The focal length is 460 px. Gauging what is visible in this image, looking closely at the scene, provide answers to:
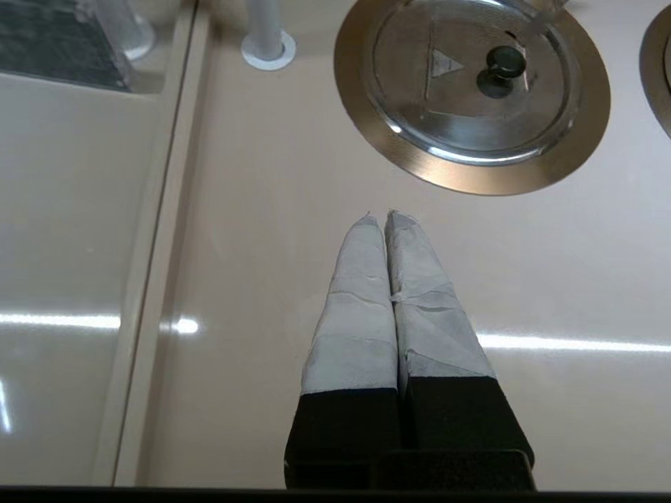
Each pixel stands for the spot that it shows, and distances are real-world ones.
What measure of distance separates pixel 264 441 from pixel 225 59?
0.381m

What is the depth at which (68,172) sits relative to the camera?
414 mm

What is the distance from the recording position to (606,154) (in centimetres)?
47.2

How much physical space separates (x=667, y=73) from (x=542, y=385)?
386 mm

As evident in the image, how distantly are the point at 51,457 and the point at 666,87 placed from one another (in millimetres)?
693

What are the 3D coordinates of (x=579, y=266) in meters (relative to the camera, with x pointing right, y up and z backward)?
(0.233, -0.014, -0.429)

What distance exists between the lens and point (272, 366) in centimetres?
37.9

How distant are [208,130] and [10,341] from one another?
0.250 metres

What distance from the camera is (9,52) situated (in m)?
0.414

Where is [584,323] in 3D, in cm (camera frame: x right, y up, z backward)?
(22.9, -6.6, -41.1)

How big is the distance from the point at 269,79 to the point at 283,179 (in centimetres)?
12.0

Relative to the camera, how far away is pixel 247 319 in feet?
1.277

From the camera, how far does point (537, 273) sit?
42.4 cm

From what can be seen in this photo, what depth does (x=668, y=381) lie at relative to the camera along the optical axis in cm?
39.5

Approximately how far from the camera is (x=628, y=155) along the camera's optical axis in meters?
0.473

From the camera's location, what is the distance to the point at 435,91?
1.551 ft

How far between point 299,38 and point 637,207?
395 millimetres

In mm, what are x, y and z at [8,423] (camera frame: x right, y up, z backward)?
(-247, -130, -343)
